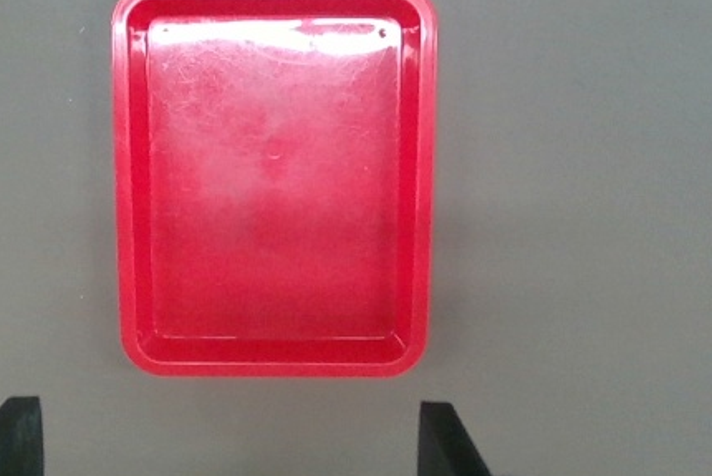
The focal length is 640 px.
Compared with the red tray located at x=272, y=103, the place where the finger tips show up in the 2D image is lower.
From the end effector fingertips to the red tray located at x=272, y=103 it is 410 millimeters.
